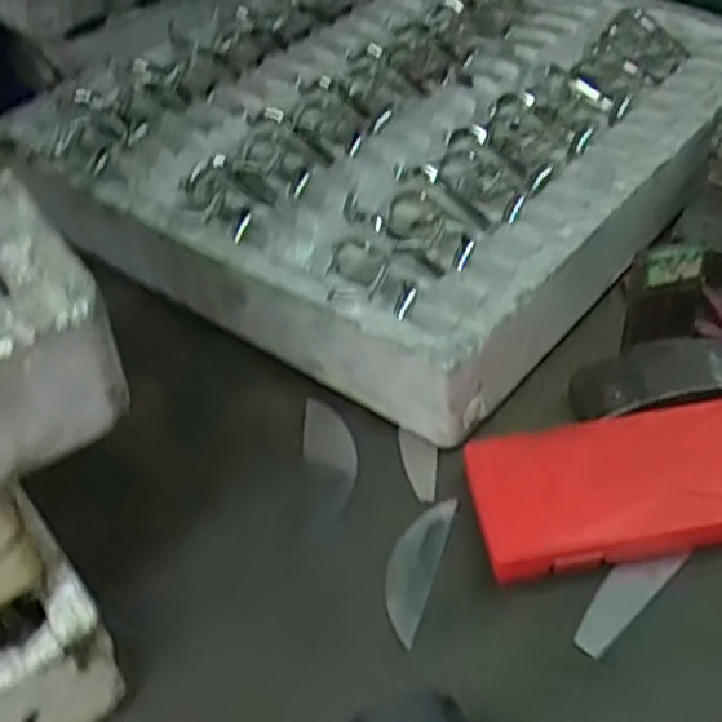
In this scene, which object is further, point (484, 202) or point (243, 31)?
point (243, 31)

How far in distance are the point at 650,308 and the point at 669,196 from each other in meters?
0.162

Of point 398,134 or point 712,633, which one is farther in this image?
point 398,134

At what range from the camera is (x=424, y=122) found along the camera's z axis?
84.4cm

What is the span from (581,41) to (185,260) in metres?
0.436

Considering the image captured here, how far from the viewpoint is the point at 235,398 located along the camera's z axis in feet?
2.426

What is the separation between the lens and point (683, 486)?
1.909ft

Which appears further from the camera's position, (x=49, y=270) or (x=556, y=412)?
(x=556, y=412)

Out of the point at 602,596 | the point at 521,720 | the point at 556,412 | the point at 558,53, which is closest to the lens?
the point at 521,720

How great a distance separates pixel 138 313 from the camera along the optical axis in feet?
2.654

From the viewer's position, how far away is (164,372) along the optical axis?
77.5 centimetres

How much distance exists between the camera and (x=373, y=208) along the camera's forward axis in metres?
0.734

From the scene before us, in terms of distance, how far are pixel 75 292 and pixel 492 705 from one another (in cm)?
31.8

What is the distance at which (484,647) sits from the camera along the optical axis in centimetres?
53.4

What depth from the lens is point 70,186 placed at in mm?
787

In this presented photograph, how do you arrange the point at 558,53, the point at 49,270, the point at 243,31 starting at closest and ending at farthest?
the point at 49,270 → the point at 558,53 → the point at 243,31

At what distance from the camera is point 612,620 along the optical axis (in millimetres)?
545

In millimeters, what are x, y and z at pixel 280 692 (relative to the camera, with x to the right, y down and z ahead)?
(-45, 187, 522)

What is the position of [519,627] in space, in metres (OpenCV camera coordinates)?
(0.094, 0.158, 0.545)

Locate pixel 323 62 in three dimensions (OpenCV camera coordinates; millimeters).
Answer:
(-35, -283, 893)

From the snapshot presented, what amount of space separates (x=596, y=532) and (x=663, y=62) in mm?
506

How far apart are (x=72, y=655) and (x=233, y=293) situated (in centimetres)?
30.8

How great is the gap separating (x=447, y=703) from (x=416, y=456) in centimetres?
22.0
